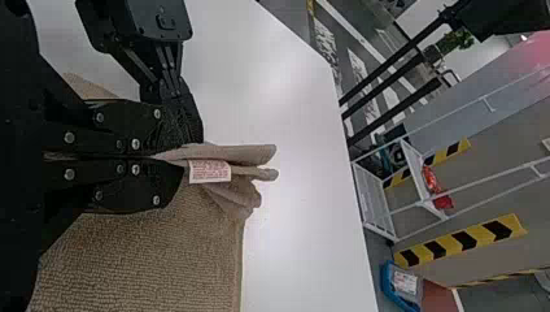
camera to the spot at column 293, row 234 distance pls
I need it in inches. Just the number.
14.8
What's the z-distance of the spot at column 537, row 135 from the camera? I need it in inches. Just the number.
66.4
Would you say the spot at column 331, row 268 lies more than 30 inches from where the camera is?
Nope.
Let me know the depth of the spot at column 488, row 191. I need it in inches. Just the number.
68.3
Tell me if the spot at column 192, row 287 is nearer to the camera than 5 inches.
Nope.
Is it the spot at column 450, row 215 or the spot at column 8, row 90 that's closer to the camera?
spot at column 8, row 90
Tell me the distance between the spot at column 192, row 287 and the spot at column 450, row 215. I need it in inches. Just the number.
78.6
